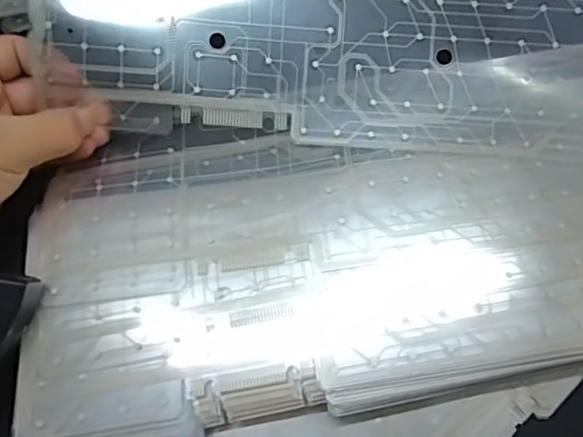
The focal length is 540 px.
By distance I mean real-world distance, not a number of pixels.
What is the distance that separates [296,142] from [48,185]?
13.7 cm

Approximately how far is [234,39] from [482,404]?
0.233m

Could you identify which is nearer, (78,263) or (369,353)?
(369,353)

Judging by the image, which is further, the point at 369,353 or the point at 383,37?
the point at 383,37

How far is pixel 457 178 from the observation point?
0.286m

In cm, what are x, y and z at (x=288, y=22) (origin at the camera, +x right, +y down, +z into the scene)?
(-0.1, -10.8, 29.7)

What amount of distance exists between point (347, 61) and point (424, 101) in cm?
4.8

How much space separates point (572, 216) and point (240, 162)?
18.3cm

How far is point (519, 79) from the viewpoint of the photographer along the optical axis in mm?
287

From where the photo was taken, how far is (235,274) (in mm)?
283

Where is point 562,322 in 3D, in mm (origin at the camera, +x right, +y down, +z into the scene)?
(134, 51, 256)

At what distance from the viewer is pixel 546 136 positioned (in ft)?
0.936

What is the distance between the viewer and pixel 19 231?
0.302 metres

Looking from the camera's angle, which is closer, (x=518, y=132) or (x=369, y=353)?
(x=369, y=353)

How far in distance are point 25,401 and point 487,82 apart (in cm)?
28.1

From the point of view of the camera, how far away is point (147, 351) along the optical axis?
0.275 metres

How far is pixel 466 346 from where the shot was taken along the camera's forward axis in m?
0.256

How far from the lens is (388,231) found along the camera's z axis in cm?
27.9

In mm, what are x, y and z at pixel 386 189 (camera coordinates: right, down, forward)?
(51, -15, 287)

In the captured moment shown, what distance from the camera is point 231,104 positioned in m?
0.303

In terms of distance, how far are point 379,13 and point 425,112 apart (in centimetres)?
6.0
